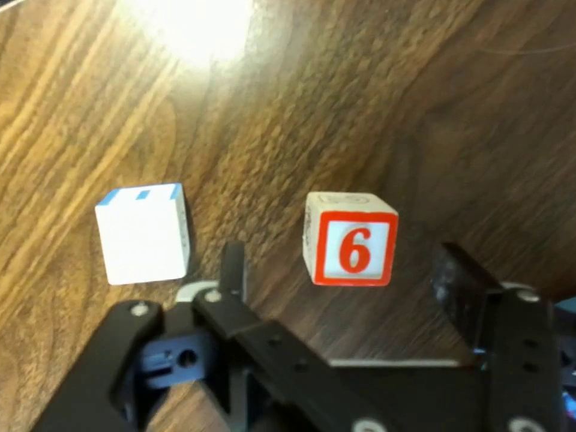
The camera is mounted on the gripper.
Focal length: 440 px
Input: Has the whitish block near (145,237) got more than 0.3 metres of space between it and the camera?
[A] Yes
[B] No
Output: B
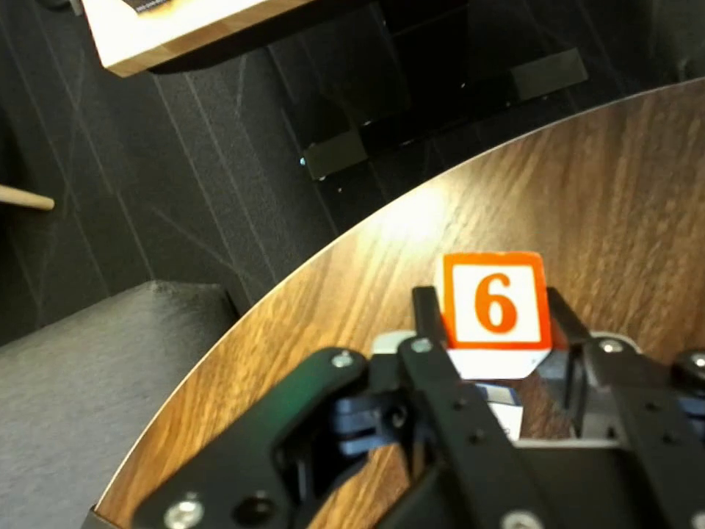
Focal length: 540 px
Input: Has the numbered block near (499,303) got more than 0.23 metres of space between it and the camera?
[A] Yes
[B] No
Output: B
